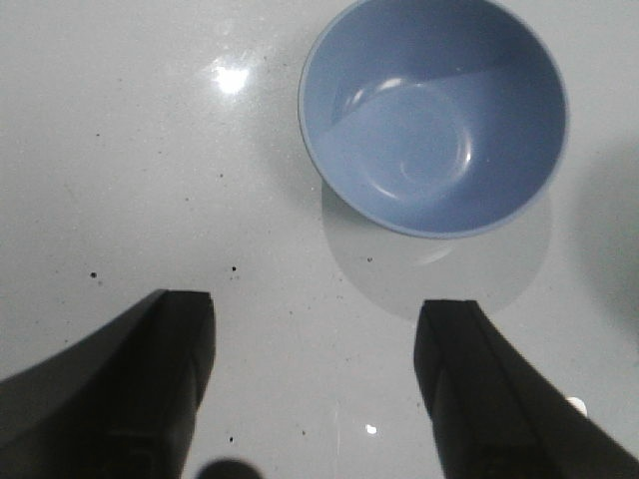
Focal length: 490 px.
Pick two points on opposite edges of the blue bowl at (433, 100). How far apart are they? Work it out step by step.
Physical size ≈ 13.2 cm
Opposite edges: (300, 119), (565, 119)
Apparent size = 565 − 300 = 265 px
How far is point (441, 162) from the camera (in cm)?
29.7
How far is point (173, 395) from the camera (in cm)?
8.1
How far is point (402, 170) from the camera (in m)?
0.295
